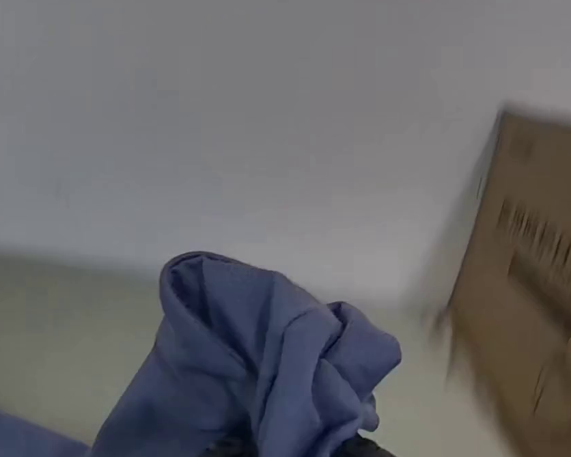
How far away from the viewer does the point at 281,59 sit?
702 mm

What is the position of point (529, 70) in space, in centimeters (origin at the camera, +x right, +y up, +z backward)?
(51.0, 34.6, -67.5)

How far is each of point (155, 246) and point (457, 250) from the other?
0.683 metres

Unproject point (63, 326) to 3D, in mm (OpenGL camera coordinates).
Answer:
(-395, -166, -597)

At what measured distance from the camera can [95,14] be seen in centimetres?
66.8

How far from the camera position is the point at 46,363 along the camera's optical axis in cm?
50.1

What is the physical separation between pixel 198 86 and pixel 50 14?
1.283 ft

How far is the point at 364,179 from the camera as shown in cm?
77.7

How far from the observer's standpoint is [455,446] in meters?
0.454

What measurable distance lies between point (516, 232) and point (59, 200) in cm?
96.3

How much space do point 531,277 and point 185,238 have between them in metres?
0.685

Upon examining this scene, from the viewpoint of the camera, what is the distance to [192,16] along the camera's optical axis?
674mm

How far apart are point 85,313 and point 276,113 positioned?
1.728 feet

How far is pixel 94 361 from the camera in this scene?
53.0cm

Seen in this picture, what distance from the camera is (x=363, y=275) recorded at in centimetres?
85.0

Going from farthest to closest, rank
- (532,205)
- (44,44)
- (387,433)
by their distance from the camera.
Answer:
(44,44)
(532,205)
(387,433)

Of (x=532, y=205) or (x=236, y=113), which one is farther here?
(x=236, y=113)

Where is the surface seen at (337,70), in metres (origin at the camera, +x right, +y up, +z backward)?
(0.098, 0.306, -0.706)

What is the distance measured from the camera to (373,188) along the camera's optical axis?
78.2cm

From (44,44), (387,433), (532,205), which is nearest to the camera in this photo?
(387,433)

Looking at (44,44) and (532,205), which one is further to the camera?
(44,44)

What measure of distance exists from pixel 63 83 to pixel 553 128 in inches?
37.36
